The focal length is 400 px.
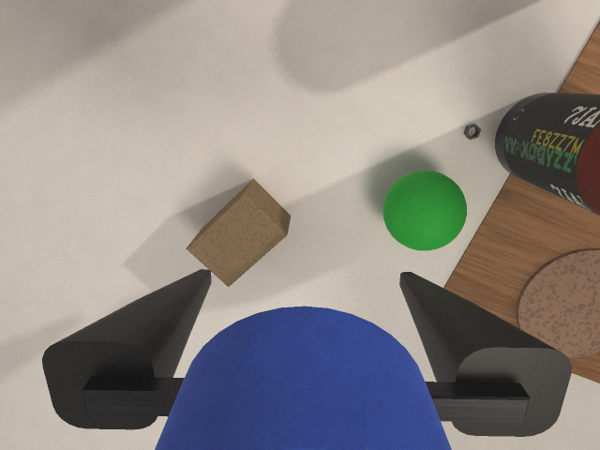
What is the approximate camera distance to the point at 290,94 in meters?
0.288

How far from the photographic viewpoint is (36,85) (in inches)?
11.51

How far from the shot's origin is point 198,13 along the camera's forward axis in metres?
0.273

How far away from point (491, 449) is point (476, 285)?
0.185 meters

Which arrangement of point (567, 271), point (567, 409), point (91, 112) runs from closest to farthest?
point (91, 112)
point (567, 271)
point (567, 409)

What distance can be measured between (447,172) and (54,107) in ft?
0.977

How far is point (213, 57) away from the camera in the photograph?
0.282 metres

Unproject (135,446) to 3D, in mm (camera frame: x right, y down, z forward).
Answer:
(-168, 226, 407)

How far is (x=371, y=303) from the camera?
34.2 centimetres

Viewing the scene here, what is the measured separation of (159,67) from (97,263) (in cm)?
17.1

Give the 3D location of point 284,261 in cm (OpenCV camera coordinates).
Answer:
(-1.3, 3.0, 33.2)

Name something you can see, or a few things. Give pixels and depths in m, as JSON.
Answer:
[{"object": "box", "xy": [241, 233], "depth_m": 0.277}, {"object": "nut", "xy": [476, 131], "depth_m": 0.289}, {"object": "coaster", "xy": [564, 303], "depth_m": 0.329}, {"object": "ball", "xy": [425, 210], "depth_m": 0.256}]

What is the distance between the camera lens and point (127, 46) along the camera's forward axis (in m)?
0.281

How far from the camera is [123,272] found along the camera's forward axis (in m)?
0.341

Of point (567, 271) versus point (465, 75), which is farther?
point (567, 271)

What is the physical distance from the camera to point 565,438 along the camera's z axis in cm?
38.3

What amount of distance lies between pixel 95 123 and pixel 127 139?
0.026 meters

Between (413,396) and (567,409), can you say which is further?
(567,409)
